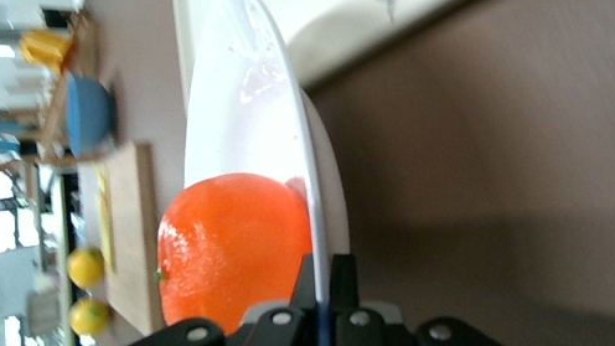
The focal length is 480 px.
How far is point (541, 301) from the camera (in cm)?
15.5
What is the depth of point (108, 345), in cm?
95.8
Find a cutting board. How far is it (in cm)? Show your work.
Location: (132, 287)
Edge pixels: (124, 145), (137, 327)
Span in pixels = √((137 - 124)² + (327 - 145)²) = 182 px
True span ≈ 24.0 cm
Depth = focal length · true span / span in pixels = 480 · 24.0 / 182 = 63.3 cm
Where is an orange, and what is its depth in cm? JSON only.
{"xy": [233, 232], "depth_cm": 17.2}
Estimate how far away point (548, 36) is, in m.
0.15
